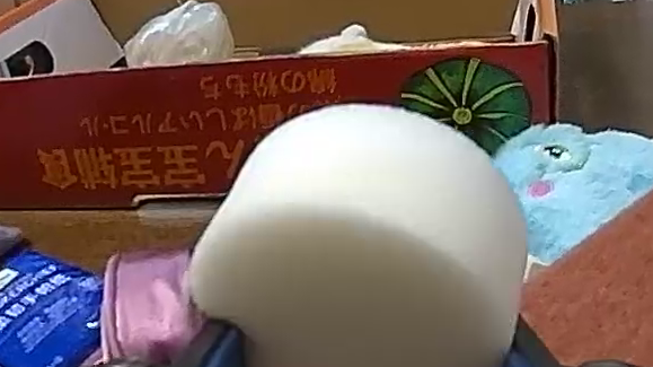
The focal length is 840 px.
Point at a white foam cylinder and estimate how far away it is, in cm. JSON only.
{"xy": [367, 267], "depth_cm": 11.7}
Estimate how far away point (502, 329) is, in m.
0.121
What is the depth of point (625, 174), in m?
0.293
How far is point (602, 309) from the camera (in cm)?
20.7
